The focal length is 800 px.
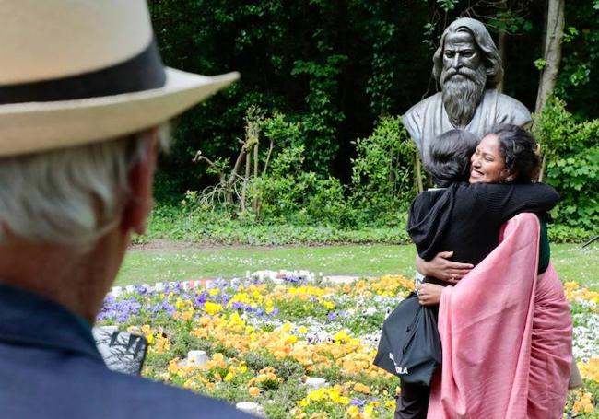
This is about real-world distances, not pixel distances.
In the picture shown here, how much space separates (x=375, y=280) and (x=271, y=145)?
27.8 ft

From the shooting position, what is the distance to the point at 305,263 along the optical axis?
34.2 feet

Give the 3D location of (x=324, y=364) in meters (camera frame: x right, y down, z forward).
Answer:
(0.17, 1.04, 5.35)

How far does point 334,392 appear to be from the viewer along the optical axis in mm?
4531

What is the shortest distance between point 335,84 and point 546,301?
15.1 meters

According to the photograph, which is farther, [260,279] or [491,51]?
[260,279]

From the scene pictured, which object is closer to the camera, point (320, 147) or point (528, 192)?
point (528, 192)

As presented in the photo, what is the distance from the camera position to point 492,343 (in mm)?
3467

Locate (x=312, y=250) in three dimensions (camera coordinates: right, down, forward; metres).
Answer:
(0.20, 0.61, 12.11)

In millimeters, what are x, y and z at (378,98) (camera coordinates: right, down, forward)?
(1783, -2523, 18094)

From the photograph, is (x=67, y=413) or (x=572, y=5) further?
(x=572, y=5)

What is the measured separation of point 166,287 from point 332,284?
1.71m

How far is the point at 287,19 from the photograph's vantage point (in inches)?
748

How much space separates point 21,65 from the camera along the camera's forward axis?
827 mm

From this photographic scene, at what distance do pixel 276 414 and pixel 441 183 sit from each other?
1731 mm

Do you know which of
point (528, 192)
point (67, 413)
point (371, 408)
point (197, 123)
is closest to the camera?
point (67, 413)

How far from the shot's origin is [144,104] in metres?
0.86

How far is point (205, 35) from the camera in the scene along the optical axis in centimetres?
1920

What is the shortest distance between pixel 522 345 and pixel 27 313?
2950mm

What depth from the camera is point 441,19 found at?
17953 mm

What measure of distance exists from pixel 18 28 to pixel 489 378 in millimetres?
3007

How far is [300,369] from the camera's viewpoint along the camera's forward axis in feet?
17.2

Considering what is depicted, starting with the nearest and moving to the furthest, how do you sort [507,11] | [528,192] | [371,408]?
1. [528,192]
2. [371,408]
3. [507,11]
